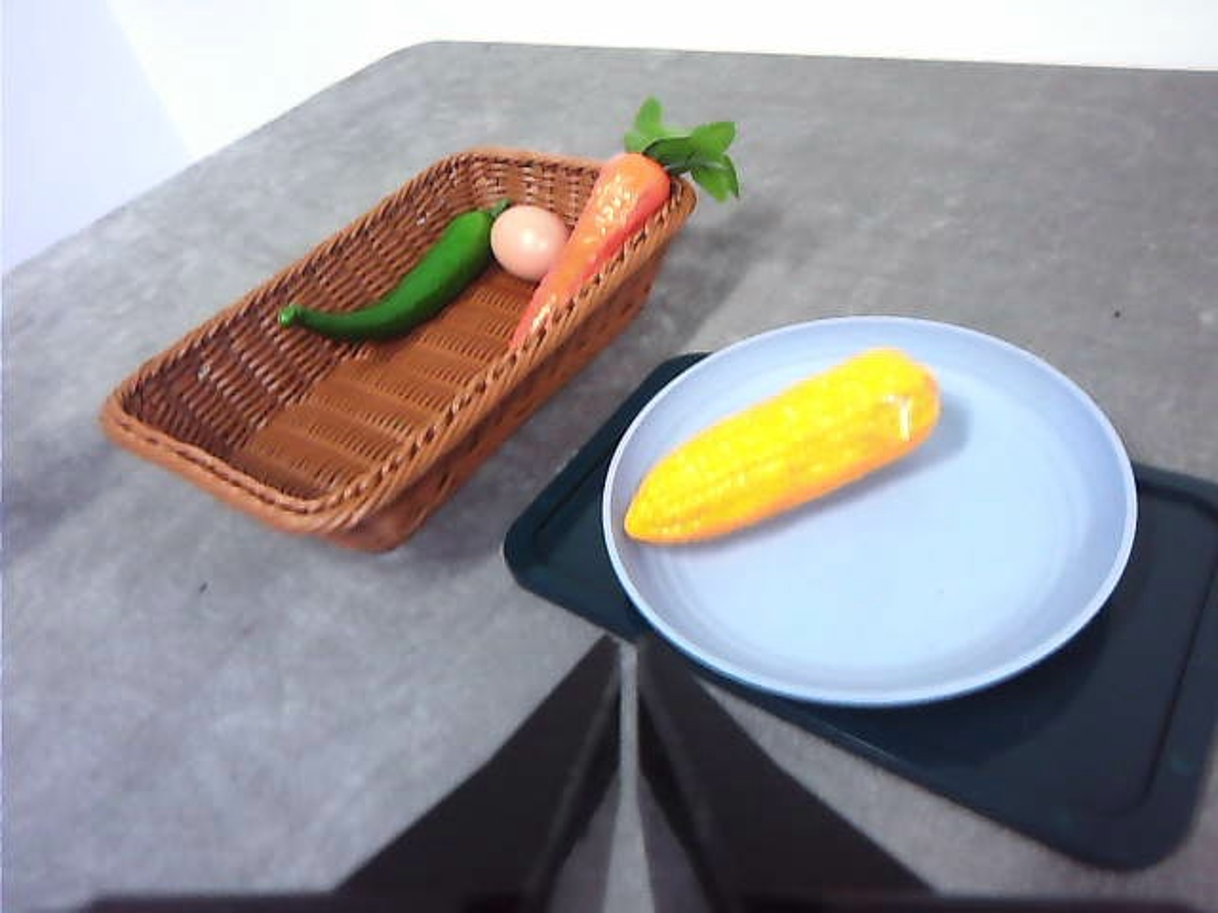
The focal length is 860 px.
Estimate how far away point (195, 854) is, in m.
0.309
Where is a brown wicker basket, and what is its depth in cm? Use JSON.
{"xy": [364, 428], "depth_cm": 45.9}
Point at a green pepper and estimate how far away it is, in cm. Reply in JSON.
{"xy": [410, 290], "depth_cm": 50.3}
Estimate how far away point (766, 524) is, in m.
0.358
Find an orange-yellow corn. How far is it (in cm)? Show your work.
Location: (785, 447)
Edge pixels: (625, 528), (933, 379)
Span in pixels = sqrt((933 - 625)^2 + (528 - 379)^2) = 342 px
Actual span ≈ 13.6 cm
Distance = focal length * actual span / span in pixels = 860 * 13.6 / 342 = 34.2 cm
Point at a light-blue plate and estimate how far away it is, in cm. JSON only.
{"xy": [990, 573], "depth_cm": 32.1}
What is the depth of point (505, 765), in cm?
8.3
